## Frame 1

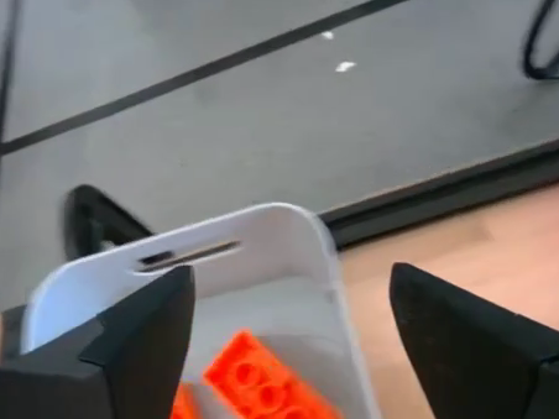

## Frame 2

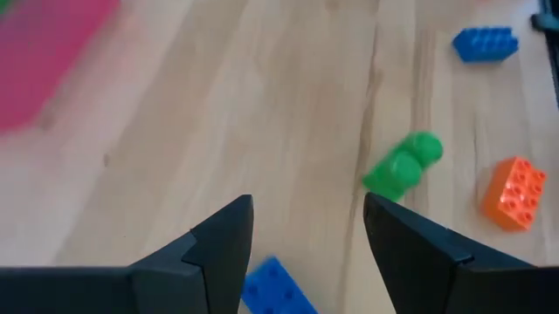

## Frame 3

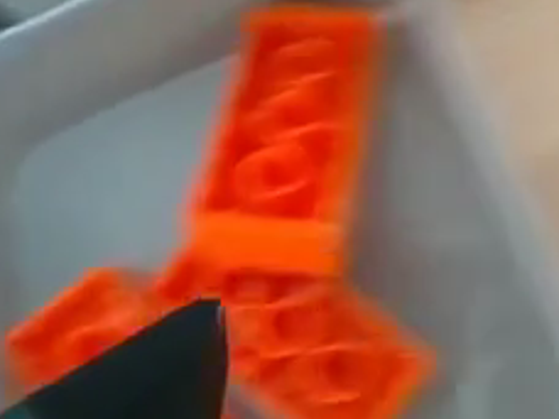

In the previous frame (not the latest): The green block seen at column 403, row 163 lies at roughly 8.5 inches from the camera.
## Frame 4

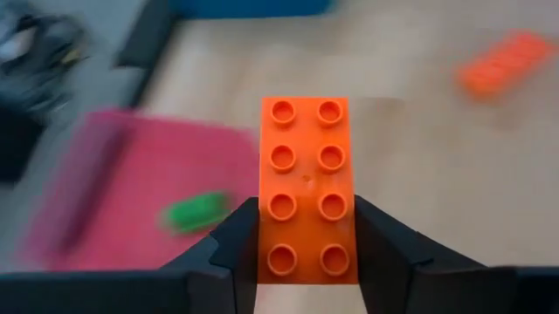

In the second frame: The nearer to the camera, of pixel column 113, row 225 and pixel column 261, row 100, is pixel column 113, row 225.
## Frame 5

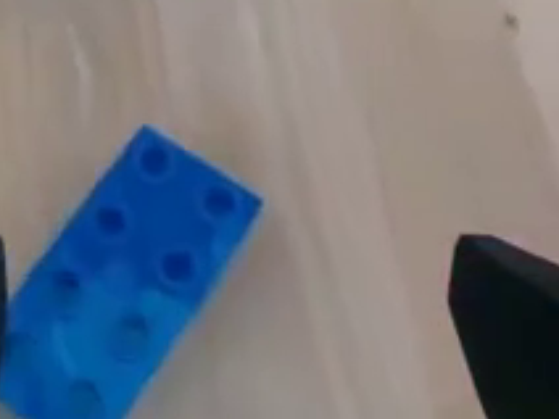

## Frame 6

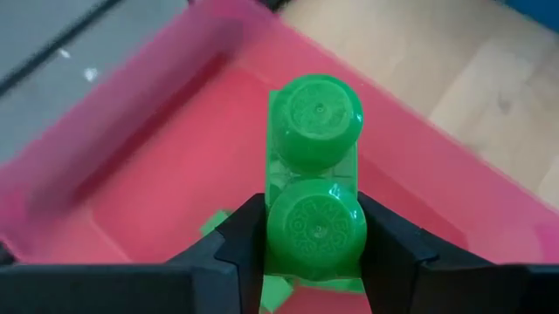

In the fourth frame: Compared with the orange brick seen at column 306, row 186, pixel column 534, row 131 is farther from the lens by 5.5 inches.
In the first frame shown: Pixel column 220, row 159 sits 49.9 inches from the camera.
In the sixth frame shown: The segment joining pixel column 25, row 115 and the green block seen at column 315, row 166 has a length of 10.9 inches.
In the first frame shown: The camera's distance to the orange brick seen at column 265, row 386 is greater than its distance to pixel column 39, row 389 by 5.7 inches.
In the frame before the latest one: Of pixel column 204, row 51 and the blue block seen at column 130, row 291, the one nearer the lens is the blue block seen at column 130, row 291.
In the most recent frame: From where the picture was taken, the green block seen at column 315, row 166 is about 3.3 inches away.
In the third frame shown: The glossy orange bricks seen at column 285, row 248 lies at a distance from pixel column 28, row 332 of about 2.9 inches.
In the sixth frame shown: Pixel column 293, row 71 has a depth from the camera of 7.9 inches.
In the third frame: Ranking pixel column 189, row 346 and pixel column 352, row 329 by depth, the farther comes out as pixel column 352, row 329.
